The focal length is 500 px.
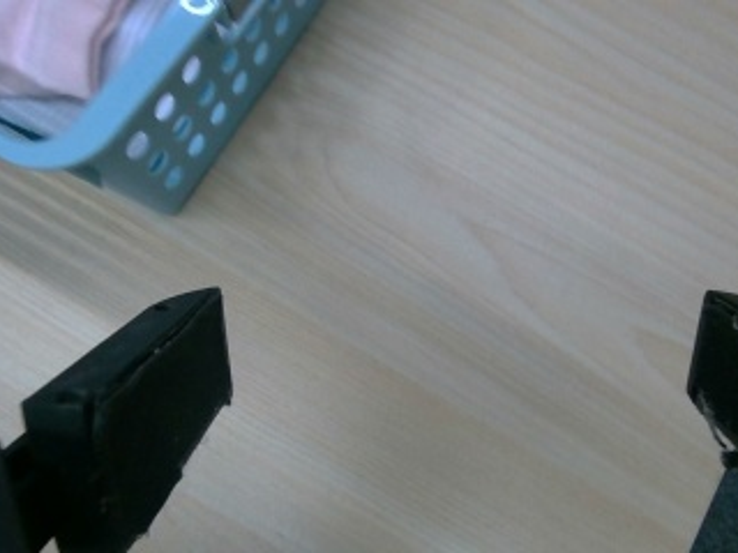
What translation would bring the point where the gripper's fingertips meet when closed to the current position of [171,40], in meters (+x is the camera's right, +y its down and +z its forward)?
(-0.070, -0.069, 0.025)

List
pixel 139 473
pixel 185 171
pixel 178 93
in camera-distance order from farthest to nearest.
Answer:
pixel 185 171 > pixel 178 93 > pixel 139 473

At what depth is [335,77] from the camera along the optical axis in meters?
0.223

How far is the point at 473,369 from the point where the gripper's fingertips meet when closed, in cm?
10.0

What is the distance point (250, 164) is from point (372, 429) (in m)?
0.121

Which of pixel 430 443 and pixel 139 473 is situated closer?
pixel 139 473

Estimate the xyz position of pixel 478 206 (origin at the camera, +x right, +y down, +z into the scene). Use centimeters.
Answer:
(4.7, -3.0, 21.3)

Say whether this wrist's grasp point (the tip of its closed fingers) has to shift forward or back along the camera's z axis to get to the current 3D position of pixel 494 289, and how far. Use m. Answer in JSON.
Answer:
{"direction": "forward", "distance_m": 0.096}

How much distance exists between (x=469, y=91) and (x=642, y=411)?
0.157 metres

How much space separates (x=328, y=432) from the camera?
20.1 cm

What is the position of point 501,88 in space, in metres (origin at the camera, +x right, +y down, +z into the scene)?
(0.060, -0.085, 0.221)

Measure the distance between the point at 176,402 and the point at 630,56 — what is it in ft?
0.794

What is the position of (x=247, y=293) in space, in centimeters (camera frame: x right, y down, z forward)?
(-4.9, 0.7, 20.9)

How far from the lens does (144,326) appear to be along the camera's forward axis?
7.7 cm

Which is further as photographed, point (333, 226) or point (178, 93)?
point (333, 226)

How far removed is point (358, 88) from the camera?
222 millimetres

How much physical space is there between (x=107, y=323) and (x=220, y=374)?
0.468 ft

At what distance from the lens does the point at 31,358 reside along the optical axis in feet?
0.679

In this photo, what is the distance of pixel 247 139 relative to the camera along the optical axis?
219 mm

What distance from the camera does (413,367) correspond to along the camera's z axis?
0.204 metres

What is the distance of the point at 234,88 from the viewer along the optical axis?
196mm

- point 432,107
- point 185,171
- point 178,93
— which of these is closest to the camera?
point 178,93

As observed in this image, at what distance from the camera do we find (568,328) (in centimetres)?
20.5

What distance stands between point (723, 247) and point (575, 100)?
0.093 meters

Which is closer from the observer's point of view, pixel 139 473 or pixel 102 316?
pixel 139 473

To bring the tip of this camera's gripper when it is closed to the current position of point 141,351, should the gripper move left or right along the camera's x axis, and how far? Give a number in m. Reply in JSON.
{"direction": "left", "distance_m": 0.049}

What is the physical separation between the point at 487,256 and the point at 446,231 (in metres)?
0.021
